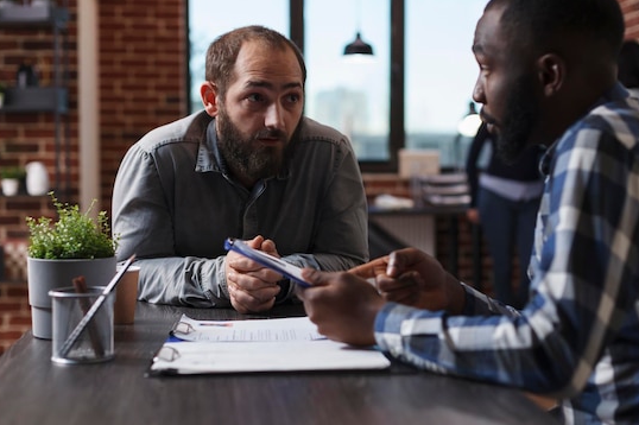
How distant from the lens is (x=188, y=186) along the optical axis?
207cm

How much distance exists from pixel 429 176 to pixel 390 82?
784 mm

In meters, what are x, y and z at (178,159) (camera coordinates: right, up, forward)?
(-0.33, 0.12, 2.07)

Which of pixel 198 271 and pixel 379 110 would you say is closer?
pixel 198 271

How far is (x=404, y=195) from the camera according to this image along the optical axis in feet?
18.8

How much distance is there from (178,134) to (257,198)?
0.24 meters

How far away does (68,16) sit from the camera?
4547 millimetres

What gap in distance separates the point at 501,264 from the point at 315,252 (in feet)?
8.99

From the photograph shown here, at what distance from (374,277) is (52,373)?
1.80 feet

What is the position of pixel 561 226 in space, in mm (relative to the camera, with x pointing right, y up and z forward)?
(275, -16, 1000)

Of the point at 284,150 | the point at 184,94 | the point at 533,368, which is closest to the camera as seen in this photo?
the point at 533,368

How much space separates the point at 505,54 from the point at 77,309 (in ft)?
2.21

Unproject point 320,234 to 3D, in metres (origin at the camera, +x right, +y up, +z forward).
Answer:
(0.00, -0.05, 2.12)

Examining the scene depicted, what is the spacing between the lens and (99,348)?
1.20 metres

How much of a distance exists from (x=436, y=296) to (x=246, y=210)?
81 centimetres

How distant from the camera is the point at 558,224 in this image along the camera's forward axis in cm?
101

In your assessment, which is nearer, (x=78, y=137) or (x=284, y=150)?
(x=284, y=150)

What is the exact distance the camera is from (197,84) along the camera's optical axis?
5.80 meters

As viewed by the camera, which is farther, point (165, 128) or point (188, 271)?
point (165, 128)

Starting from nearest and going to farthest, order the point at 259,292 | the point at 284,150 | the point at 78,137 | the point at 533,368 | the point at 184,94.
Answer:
the point at 533,368, the point at 259,292, the point at 284,150, the point at 78,137, the point at 184,94

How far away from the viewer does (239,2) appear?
19.5 ft

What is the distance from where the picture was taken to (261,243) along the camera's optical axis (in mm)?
1670

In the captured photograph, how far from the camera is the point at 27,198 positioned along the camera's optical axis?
4603 millimetres
